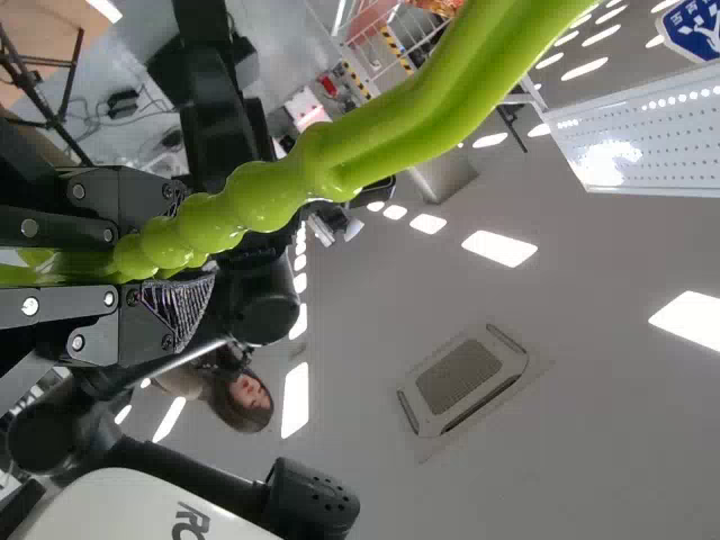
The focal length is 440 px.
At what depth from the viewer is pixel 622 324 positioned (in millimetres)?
2504

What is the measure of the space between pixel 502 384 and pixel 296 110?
4846mm

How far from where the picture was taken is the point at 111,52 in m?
2.327

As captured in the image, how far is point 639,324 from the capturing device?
2.437m

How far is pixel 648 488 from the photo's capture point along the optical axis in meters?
1.799

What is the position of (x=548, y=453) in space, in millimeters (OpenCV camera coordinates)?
(937, 934, 2173)

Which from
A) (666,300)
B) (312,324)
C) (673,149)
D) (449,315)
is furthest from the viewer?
(312,324)

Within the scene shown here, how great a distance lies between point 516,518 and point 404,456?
83.4 cm

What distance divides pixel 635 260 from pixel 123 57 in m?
3.320

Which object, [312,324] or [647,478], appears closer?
[647,478]

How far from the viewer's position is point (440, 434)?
2690 millimetres

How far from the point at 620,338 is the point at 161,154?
4019 mm

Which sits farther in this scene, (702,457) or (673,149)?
(702,457)

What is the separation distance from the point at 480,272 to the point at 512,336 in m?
0.943

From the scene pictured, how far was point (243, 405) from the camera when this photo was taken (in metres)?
1.709

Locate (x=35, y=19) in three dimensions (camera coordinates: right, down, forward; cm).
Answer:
(-111.6, -84.9, 151.0)

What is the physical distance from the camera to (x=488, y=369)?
112.76 inches

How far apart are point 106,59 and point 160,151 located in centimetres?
176.6

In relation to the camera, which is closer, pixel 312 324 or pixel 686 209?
pixel 686 209

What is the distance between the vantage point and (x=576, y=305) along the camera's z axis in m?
2.844

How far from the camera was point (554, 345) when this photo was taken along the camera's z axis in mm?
2686

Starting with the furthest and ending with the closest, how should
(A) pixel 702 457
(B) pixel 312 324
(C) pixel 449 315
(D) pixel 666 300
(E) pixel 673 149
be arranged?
(B) pixel 312 324, (C) pixel 449 315, (D) pixel 666 300, (A) pixel 702 457, (E) pixel 673 149

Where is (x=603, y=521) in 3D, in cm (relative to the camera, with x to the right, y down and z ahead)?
(100.9, 105.7, 180.5)
